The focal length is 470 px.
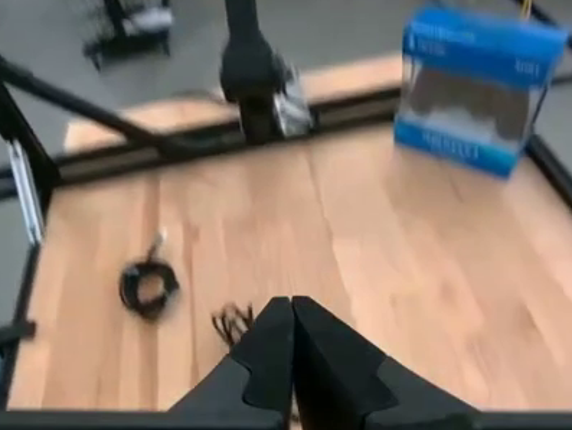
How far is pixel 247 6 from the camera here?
62.4cm

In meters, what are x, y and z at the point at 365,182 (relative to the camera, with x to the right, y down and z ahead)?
(0.112, -0.046, 0.685)

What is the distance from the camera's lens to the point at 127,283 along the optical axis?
0.578 m

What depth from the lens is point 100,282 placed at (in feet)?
2.001

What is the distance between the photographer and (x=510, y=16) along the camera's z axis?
96.62 inches

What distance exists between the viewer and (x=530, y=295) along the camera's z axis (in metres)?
0.547

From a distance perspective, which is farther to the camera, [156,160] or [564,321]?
[156,160]

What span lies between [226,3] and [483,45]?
324 millimetres

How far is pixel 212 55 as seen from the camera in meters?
2.437

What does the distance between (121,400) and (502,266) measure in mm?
472

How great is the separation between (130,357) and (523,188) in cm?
55.5

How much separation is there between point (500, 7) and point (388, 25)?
57.2cm

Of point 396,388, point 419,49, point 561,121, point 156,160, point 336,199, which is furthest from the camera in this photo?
point 561,121

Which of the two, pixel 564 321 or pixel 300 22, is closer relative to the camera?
pixel 564 321

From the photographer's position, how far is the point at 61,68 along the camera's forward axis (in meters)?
2.535

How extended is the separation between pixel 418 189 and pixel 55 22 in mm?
3113

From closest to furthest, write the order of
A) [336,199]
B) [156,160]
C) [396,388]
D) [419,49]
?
1. [396,388]
2. [419,49]
3. [336,199]
4. [156,160]

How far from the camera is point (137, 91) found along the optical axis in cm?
229.5

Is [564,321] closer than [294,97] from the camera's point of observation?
Yes

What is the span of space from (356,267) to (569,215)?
27.5 centimetres

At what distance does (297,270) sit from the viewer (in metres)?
0.595

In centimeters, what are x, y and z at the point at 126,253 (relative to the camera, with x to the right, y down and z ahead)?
(-22.9, 5.4, 64.0)

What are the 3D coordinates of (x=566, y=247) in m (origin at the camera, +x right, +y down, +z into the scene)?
(0.334, 0.040, 0.584)
